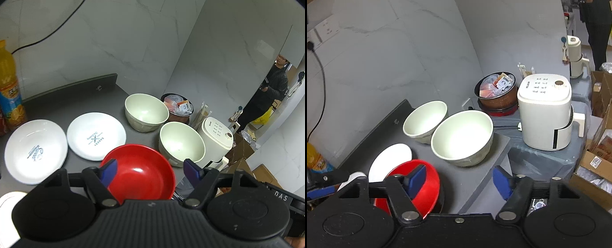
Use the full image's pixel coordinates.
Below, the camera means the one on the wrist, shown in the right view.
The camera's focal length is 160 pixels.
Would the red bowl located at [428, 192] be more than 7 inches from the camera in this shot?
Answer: yes
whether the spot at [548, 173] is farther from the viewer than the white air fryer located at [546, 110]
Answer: yes
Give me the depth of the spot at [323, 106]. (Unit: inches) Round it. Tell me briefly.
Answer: In camera coordinates, the spot at [323, 106] has a depth of 18 inches.
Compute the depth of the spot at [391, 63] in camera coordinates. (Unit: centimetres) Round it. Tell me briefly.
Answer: Measured from the camera, the spot at [391, 63] is 63 centimetres away.
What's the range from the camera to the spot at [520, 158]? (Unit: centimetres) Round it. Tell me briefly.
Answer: The spot at [520, 158] appears at a camera distance of 66 centimetres.
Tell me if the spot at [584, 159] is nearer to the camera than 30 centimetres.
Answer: no
